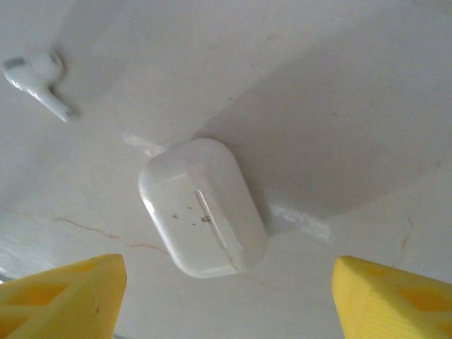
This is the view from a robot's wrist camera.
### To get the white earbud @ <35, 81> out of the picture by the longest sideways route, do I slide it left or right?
right

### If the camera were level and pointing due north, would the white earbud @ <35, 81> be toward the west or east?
west

